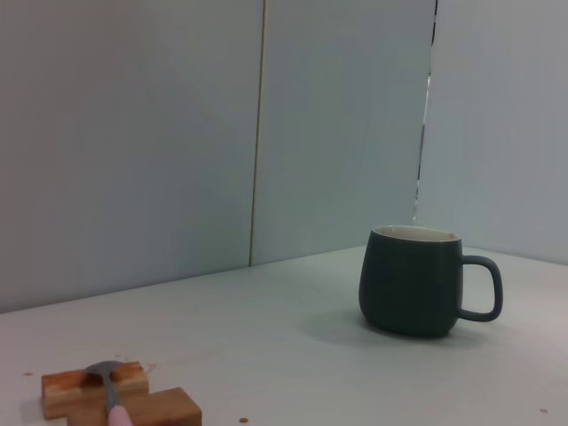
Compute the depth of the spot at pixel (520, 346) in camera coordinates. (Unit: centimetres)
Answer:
47.0 centimetres
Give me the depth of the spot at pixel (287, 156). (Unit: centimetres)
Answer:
69.8 centimetres
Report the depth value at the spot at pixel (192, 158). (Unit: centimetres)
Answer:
59.0 centimetres
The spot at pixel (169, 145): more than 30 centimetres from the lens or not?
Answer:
yes
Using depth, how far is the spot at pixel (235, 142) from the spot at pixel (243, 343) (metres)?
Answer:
0.268 metres
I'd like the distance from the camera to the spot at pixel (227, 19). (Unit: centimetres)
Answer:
58.8 centimetres
